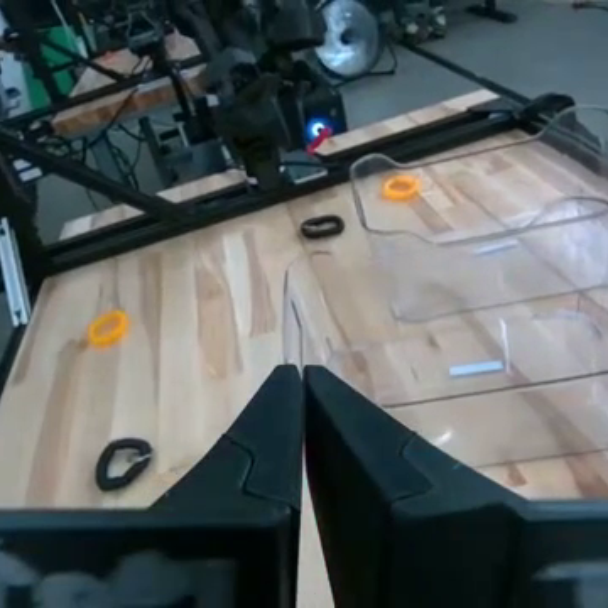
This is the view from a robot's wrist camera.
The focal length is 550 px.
Question: Let's figure out how wide the black keychain at pixel (108, 482) is.
[a] 10 centimeters
[b] 3 centimeters
[c] 1 centimeter
[d] 5 centimeters
Answer: d

